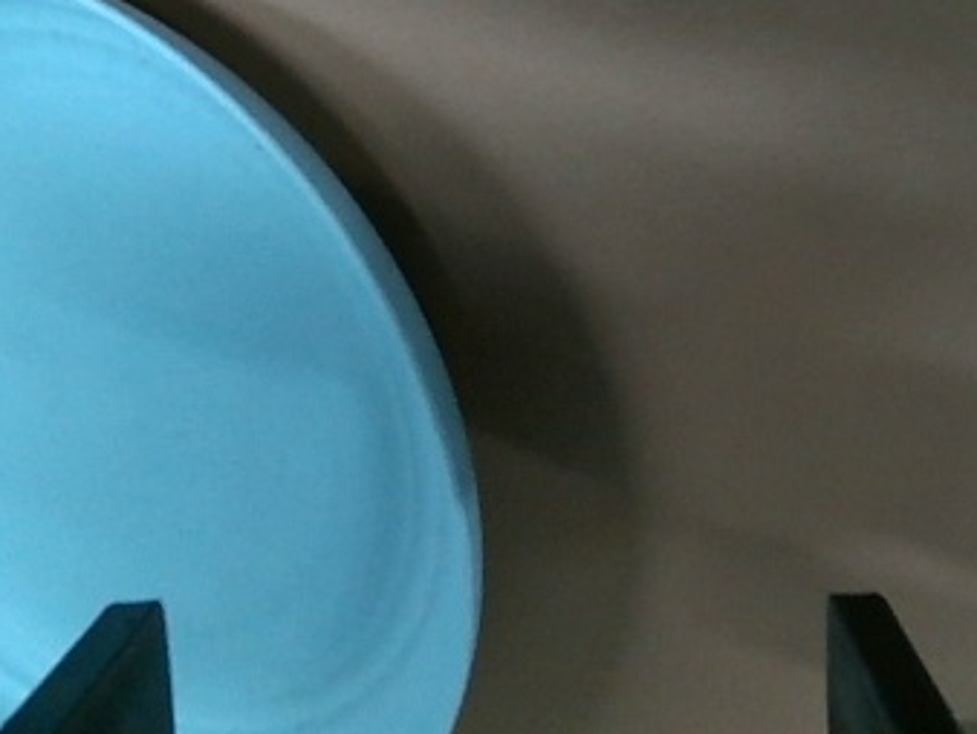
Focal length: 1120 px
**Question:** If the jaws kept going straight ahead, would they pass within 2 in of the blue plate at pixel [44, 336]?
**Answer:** nope

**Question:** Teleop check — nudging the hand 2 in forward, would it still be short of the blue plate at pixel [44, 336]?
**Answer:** yep

